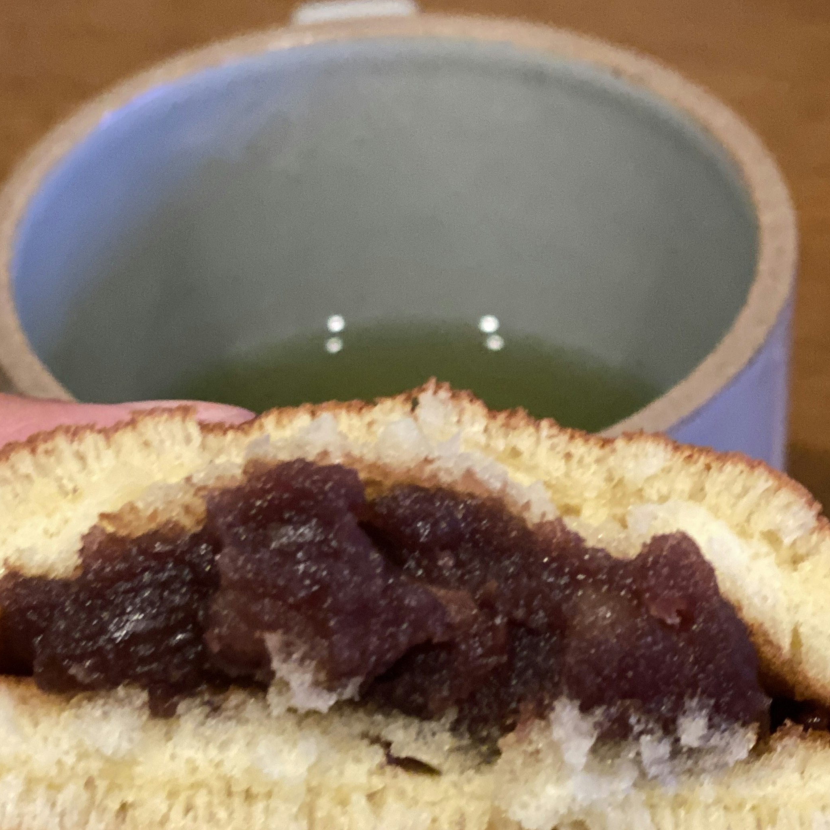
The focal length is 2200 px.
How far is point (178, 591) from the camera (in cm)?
17.8
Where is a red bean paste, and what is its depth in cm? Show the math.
Pixel: (389, 610)
Endpoints: (1, 585), (746, 635)
Size in pixels = √((746 - 1)² + (635 - 585)²) = 747 px
Real size ≈ 6.0 cm
Distance from the camera = focal length · real size / size in pixels = 2200 · 6.0 / 747 = 17.7 cm
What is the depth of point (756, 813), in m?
0.18
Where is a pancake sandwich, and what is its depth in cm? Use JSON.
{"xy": [374, 653], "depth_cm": 17.3}
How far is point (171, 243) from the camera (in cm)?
25.5
